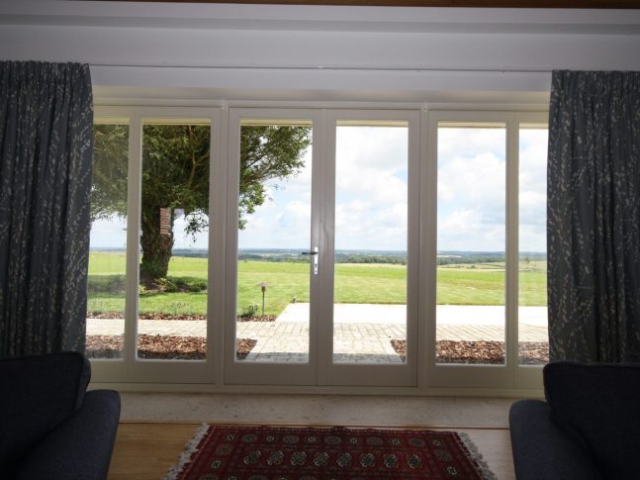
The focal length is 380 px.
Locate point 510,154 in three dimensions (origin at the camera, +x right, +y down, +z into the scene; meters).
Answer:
(1.56, -0.69, 3.10)

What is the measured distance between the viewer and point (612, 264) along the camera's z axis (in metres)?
2.67

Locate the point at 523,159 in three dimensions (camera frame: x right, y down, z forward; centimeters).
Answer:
(167, -66, 311)

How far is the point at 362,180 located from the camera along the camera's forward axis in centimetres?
313

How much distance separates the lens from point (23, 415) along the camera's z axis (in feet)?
4.16

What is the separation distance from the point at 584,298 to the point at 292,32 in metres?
2.85

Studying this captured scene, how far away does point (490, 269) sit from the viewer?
3135 mm

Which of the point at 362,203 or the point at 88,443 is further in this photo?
the point at 362,203

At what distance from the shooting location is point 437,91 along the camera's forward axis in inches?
113

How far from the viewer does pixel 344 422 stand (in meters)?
2.56

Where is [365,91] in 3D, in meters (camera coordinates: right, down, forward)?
(0.34, -1.12, 2.87)

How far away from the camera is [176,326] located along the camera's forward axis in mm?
3134

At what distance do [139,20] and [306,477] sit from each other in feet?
10.3

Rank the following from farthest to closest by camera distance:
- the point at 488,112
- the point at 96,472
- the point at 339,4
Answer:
the point at 488,112, the point at 339,4, the point at 96,472

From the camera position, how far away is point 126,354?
3074mm

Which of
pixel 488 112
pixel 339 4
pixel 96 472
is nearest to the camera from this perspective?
pixel 96 472

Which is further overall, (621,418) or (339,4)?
(339,4)

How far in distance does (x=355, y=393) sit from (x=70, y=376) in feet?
7.08

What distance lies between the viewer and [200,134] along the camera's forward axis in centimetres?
316

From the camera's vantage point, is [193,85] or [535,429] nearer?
[535,429]

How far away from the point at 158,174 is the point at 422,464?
2806mm

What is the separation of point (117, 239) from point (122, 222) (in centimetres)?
15

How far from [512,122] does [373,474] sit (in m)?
2.77
